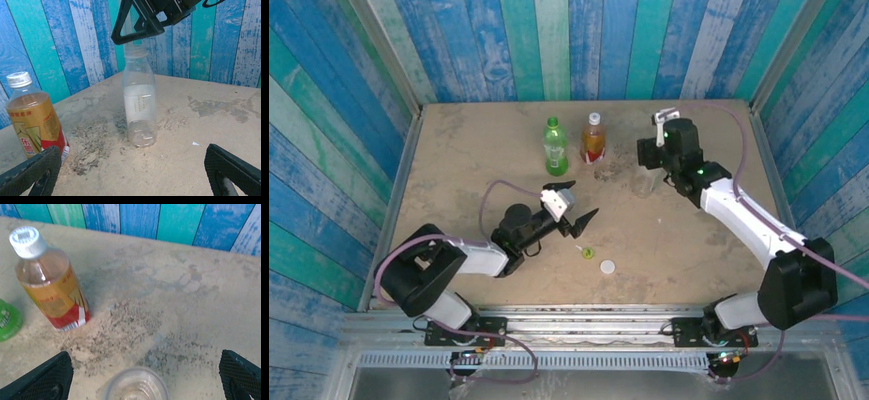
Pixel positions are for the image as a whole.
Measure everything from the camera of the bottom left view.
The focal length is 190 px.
How wide does the hand have to open to take the white cap at (x=26, y=240)?
[A] 18 mm [B] 11 mm [C] 30 mm
[C] 30 mm
